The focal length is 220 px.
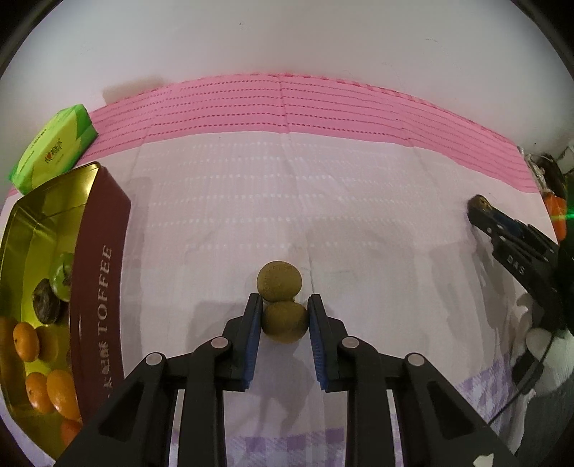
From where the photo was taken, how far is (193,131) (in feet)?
0.629

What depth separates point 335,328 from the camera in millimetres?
89

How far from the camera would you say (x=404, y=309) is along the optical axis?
0.138m

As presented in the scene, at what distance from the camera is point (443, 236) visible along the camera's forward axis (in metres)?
0.166

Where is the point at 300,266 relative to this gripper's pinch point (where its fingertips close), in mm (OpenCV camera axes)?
(10, -20, 15)

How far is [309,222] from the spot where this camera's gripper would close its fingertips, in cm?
6.0

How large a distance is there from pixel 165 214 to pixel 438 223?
23.8 cm

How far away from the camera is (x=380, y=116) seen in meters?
0.231

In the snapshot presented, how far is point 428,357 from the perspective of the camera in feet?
0.405

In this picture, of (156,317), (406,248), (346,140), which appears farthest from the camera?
(346,140)

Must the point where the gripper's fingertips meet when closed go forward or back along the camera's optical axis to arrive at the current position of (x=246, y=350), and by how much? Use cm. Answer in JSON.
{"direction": "back", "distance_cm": 5.4}

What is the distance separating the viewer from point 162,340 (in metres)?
0.117

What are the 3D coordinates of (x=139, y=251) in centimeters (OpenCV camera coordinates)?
(-10.9, 0.5, 13.9)

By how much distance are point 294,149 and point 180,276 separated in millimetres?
143

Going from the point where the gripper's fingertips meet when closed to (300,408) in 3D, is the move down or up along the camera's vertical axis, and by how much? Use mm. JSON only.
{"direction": "down", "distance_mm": 65}

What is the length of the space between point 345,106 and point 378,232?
0.179 meters

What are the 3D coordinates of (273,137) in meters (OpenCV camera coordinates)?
(-0.012, -0.102, 0.193)

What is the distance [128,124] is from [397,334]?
359 mm

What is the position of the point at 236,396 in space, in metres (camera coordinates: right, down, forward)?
(-0.030, 0.091, 0.108)

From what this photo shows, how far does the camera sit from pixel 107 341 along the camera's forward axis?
97 mm

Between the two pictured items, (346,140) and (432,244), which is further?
(346,140)

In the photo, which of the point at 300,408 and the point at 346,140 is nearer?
the point at 300,408

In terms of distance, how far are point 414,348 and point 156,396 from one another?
157 mm

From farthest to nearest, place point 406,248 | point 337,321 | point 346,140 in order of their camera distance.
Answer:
point 346,140 → point 406,248 → point 337,321

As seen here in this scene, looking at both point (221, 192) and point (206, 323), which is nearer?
point (206, 323)

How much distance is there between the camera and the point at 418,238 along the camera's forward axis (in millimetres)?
162

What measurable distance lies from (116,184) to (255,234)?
0.120 m
